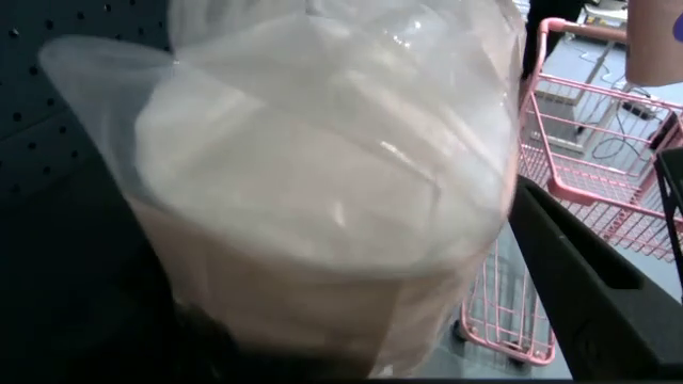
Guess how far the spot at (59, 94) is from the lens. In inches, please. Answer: It's 11.2 in away.
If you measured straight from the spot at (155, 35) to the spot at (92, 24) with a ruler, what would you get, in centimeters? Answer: It's about 5.9 cm.
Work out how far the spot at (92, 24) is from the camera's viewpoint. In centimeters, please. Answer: About 29.1 cm from the camera.
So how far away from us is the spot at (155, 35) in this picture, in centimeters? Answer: Somewhere near 34.3 cm.
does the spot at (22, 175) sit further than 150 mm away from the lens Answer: Yes.
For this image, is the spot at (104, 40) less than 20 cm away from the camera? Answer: No.
